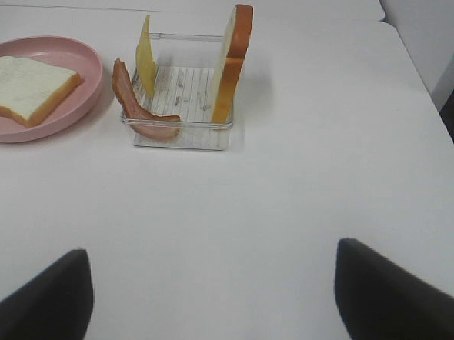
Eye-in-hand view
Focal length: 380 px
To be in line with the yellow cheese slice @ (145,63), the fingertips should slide 76 millimetres left.
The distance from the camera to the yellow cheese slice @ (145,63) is 523 millimetres.
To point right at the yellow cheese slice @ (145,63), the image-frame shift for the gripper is up.
